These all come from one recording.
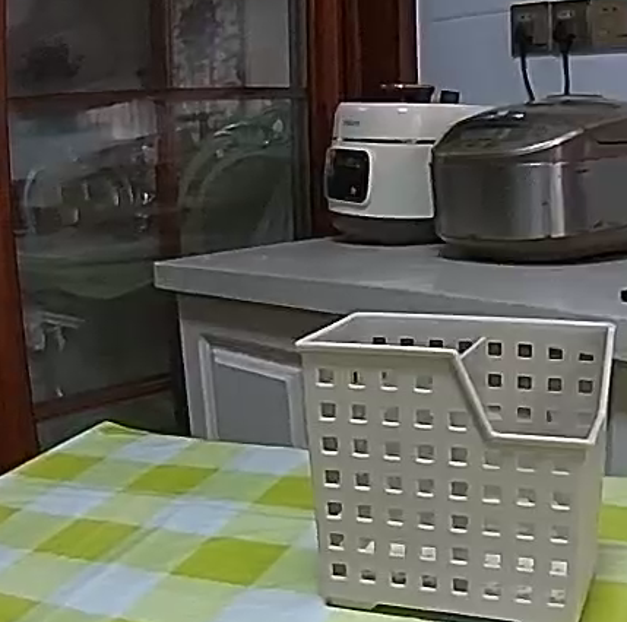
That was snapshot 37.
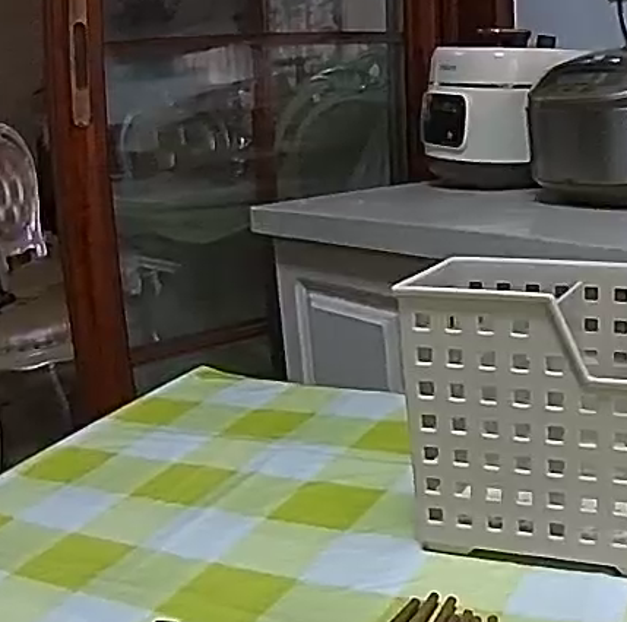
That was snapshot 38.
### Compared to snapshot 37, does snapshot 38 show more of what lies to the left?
yes

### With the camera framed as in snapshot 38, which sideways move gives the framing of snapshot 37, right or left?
right

